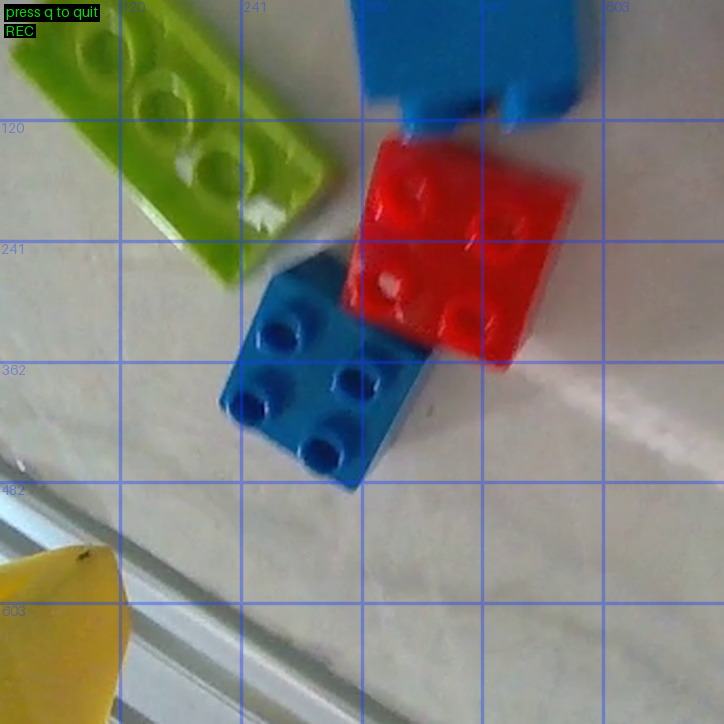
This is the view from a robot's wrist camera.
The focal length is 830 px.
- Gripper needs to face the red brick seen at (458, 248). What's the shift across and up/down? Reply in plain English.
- The sideways and vertical offset from the gripper's axis to the red brick seen at (458, 248) is 0.2 cm to the right and 1.7 cm up.
